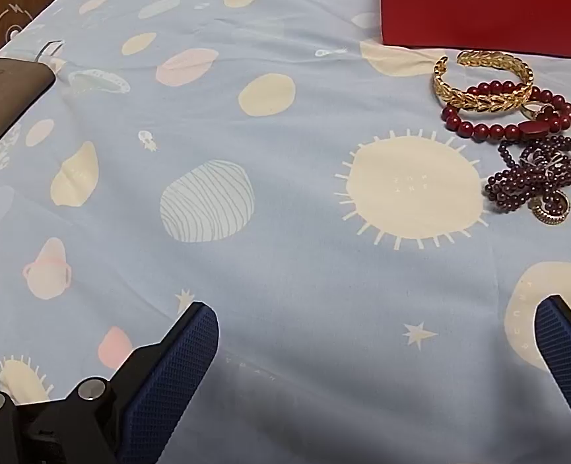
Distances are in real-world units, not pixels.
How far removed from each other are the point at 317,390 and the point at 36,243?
176 mm

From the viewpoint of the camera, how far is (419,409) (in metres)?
0.12

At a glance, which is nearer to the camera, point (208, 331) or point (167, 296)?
point (208, 331)

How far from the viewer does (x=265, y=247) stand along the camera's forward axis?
170 millimetres

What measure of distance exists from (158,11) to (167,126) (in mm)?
192

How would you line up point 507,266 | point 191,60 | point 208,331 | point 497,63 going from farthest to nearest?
1. point 191,60
2. point 497,63
3. point 507,266
4. point 208,331

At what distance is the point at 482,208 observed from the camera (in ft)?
0.51

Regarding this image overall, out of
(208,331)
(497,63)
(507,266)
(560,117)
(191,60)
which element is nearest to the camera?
(208,331)

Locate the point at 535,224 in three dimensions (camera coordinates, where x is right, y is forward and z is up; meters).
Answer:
(0.102, 0.146, 0.001)

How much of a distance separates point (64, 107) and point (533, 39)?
0.34 metres

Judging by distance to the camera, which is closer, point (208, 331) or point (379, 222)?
point (208, 331)

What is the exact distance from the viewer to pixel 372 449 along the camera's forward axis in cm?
11.8

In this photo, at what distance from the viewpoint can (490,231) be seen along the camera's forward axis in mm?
150

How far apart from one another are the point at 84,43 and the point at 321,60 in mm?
267

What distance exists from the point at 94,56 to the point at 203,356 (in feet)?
1.04

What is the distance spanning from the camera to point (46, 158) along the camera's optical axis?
0.25 meters

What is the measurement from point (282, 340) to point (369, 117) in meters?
0.12

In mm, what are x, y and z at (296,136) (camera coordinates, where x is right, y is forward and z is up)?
(5, 202, 48)

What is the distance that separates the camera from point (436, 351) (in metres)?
0.13

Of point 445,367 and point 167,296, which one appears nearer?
point 445,367

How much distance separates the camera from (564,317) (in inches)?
3.39

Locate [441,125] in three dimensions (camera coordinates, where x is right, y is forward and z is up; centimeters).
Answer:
(7.7, 18.6, 5.3)

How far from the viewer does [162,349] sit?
0.312 feet
